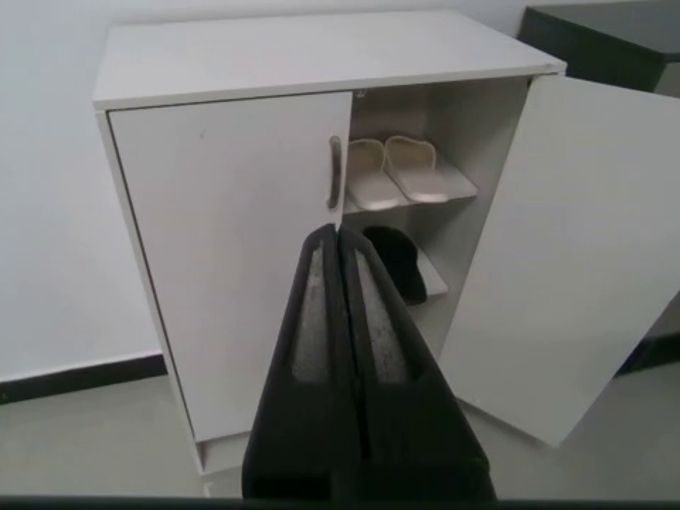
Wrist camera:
Query: What depth would a depth sensor at the camera report for the cabinet located at 230,242? No need to be exact.
Result: 56 cm
Query: Which is nearest the camera out of point 271,323 and point 473,63?
Result: point 473,63
Query: Of the two, point 439,118 and point 272,75, which one is farther back?
Result: point 439,118
